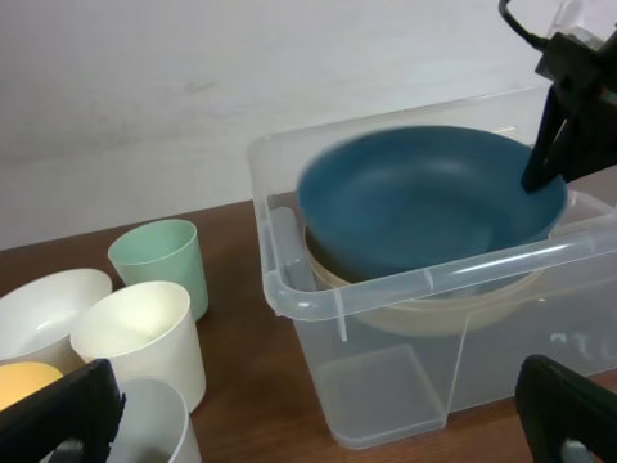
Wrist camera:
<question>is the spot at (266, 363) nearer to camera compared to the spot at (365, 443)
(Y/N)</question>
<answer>N.</answer>
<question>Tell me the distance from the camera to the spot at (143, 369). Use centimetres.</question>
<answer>Roughly 25.9 cm.</answer>
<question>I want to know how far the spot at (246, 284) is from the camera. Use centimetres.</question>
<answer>Roughly 45.0 cm.</answer>
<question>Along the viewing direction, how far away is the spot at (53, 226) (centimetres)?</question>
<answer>Roughly 62.4 cm.</answer>
